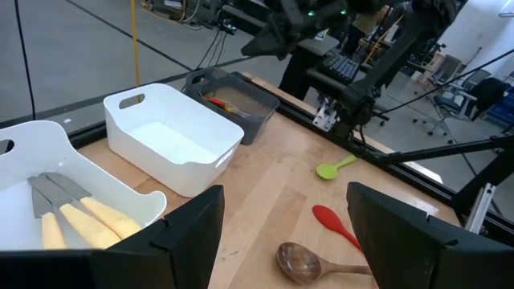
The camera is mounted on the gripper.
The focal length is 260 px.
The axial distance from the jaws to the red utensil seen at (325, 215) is 30.7 centimeters.
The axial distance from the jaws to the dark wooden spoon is 17.6 centimeters.
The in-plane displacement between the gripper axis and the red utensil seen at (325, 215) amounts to 11.0 centimeters right and 22.5 centimeters down.
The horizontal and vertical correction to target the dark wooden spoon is 5.0 centimeters right and 21.4 centimeters down.
